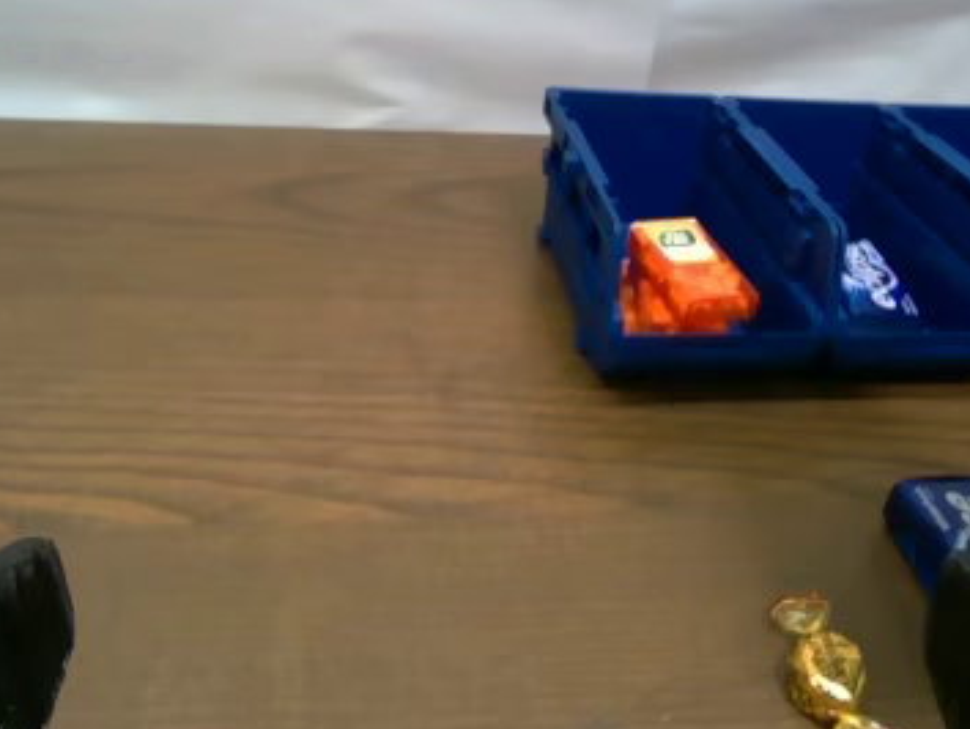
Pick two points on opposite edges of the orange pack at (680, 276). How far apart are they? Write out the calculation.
Actual span: about 6.7 cm
Opposite edges: (635, 222), (725, 329)
Apparent span = sqrt((725 - 635)^2 + (329 - 222)^2) = 140 px
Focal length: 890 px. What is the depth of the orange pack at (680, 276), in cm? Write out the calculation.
Depth = focal length * actual span / apparent span = 890 * 6.7 / 140 = 42.6 cm
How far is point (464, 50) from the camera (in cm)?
58.3
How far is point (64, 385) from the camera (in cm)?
37.0
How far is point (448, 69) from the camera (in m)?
0.590
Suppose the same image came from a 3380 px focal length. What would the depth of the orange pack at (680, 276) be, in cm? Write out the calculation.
Depth = focal length * actual span / apparent span = 3380 * 6.7 / 140 = 161.8 cm
